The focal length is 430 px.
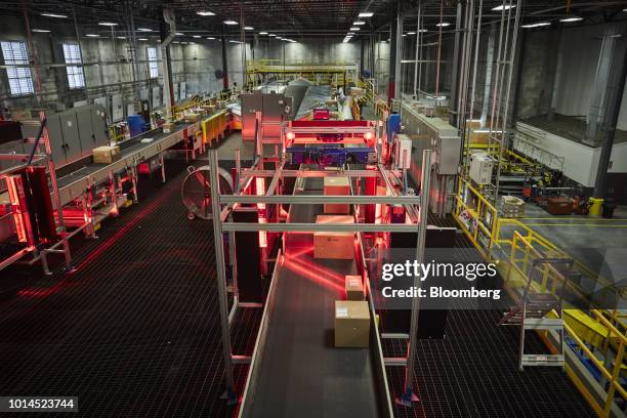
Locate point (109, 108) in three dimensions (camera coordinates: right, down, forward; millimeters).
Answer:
(-11665, -5759, 24281)

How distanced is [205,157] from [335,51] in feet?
90.2

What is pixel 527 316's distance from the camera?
20.1 feet

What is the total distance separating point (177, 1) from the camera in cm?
1711

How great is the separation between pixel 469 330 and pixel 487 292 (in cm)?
126

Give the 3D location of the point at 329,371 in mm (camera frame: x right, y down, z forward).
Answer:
(171, 1747, 4578)

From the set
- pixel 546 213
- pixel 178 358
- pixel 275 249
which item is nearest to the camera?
pixel 178 358

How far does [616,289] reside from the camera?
7.05 meters

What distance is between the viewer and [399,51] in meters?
18.6

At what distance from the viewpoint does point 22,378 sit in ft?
18.5

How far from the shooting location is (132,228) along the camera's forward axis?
1058cm

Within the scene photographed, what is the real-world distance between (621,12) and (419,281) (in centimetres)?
1759

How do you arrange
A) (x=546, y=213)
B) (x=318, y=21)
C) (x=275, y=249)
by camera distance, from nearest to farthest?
(x=275, y=249), (x=546, y=213), (x=318, y=21)

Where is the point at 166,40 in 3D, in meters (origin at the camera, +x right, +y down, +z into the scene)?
(-6.31, -7.23, 18.25)

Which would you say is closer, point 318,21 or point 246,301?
point 246,301

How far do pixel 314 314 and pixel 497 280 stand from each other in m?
4.06

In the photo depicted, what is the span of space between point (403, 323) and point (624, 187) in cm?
1331

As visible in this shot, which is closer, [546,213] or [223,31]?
[546,213]

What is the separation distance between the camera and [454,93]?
39.8 feet

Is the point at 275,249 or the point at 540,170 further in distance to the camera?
the point at 540,170

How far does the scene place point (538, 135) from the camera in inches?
768

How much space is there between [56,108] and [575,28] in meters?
23.1

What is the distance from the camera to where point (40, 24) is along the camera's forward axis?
20531 mm
